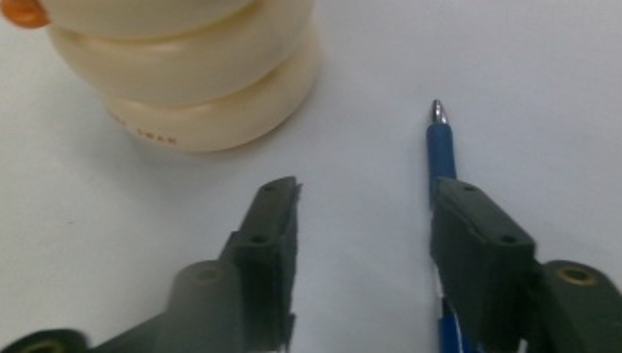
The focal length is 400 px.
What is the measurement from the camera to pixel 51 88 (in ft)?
0.685

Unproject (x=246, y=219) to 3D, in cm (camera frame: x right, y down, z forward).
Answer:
(-1.3, 0.9, 8.2)

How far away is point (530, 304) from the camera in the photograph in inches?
2.66

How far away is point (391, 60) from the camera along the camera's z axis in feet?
0.659

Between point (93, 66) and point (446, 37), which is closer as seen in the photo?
point (93, 66)

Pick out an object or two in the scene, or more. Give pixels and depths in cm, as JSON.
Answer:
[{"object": "blue pen", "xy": [442, 142], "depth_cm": 16.7}]

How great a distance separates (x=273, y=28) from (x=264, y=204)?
0.075 metres

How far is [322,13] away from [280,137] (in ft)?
0.274

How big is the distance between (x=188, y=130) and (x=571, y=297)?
13.8cm

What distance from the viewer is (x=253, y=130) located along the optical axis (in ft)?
0.546

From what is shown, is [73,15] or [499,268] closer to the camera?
[499,268]

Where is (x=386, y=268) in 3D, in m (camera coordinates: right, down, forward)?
(0.029, 0.036, 0.151)

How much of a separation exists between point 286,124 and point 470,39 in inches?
4.23

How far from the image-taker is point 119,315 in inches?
5.94

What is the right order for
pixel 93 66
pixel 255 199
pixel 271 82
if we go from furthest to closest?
1. pixel 271 82
2. pixel 93 66
3. pixel 255 199

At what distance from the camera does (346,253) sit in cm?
15.5

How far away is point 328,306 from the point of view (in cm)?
14.6

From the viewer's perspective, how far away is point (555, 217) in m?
0.156
